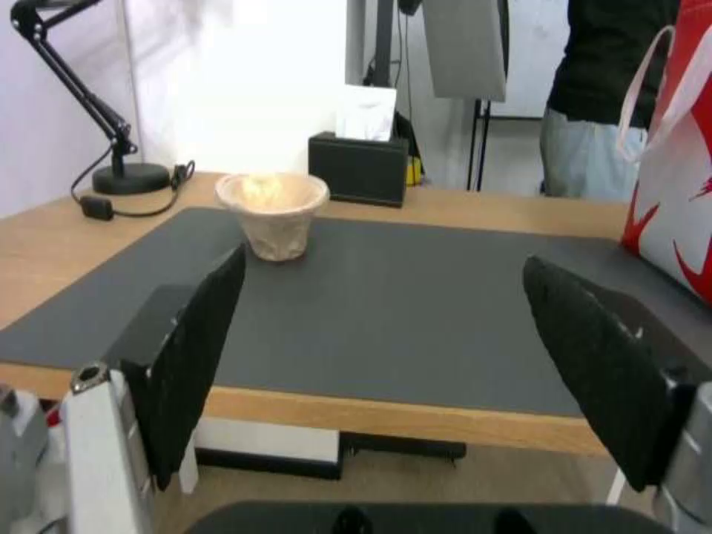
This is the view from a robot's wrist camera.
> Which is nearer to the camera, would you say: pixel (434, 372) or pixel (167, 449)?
pixel (167, 449)
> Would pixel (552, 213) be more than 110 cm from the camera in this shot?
no
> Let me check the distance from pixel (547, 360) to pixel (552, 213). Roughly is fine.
~49 cm
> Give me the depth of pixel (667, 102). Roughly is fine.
~44 cm
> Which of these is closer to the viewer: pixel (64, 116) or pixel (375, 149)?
pixel (375, 149)
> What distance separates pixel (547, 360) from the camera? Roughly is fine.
~35 cm
